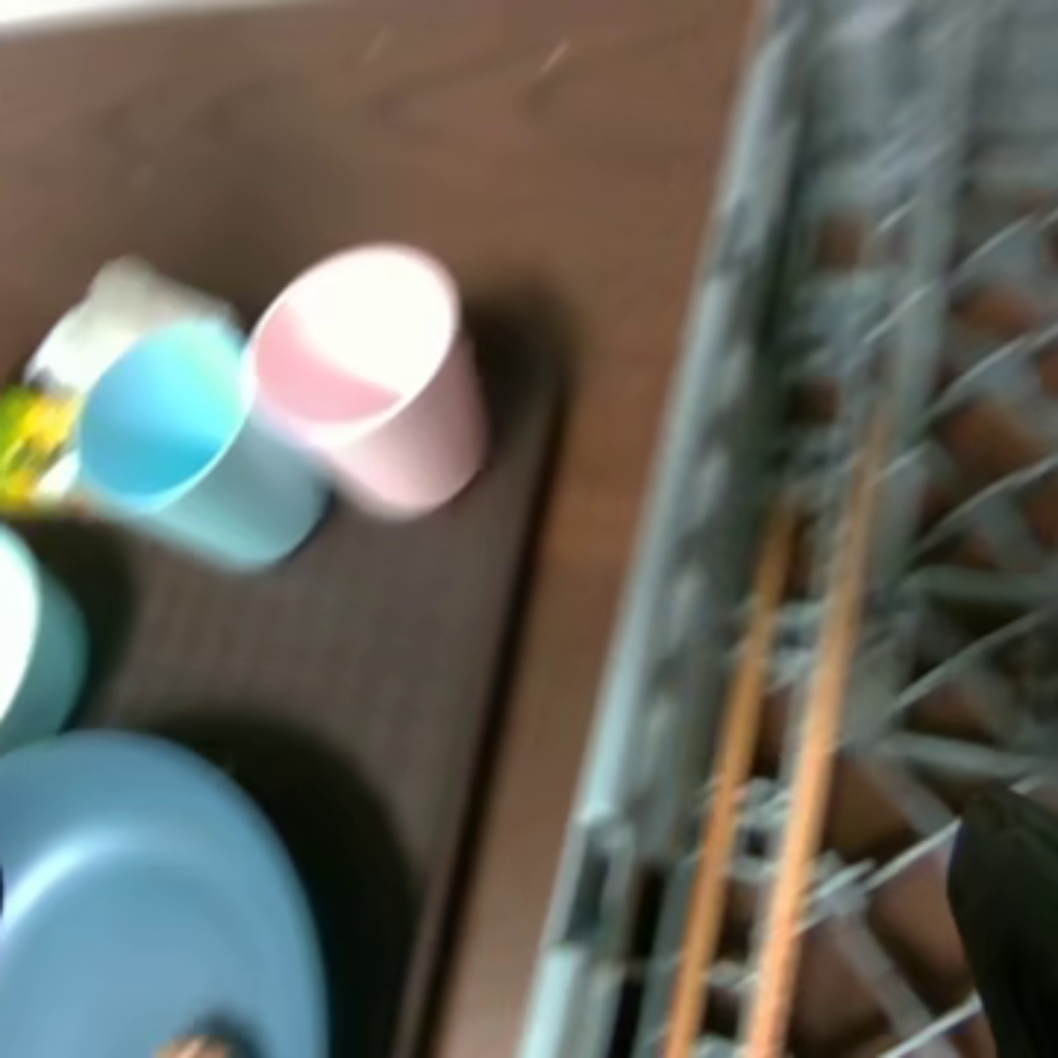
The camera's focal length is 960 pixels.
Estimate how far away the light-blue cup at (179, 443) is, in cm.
37.7
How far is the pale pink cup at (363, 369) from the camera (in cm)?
37.0
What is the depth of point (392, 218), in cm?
47.3
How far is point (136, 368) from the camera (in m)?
0.36
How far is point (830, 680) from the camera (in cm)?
29.4
